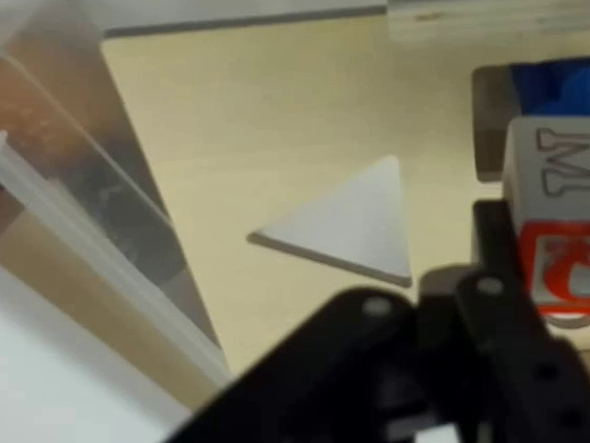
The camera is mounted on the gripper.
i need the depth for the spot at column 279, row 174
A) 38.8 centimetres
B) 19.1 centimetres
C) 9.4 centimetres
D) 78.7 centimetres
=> B
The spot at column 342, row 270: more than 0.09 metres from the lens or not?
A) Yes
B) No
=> A
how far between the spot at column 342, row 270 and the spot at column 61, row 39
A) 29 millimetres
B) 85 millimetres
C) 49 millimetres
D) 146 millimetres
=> D
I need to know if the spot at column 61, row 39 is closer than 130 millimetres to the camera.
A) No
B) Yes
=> A
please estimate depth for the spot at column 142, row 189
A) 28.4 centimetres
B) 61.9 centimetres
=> A
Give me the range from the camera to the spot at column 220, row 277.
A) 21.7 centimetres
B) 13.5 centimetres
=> A
